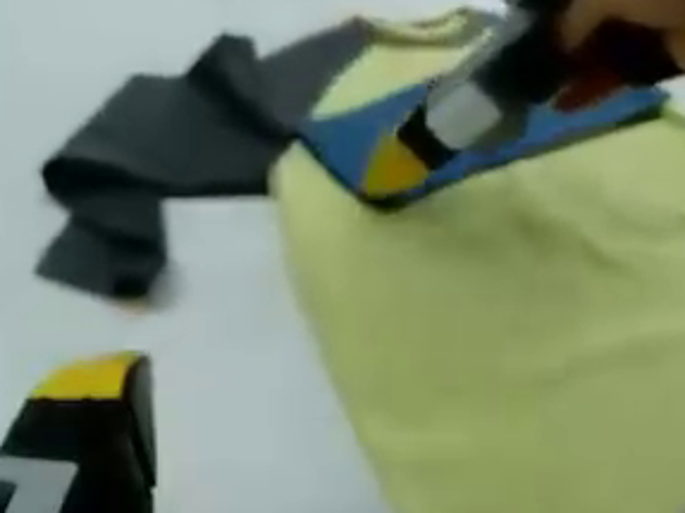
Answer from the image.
Pixel (406, 490) has a depth from the camera of 191 mm.
Pixel (414, 308) is at a depth of 246 mm.
Of pixel (664, 406) and pixel (535, 118), the camera is farther from pixel (535, 118).
The camera depth at pixel (261, 351) is 235 mm.
Taking depth into account, pixel (285, 416) and pixel (664, 406) are 175 mm apart.
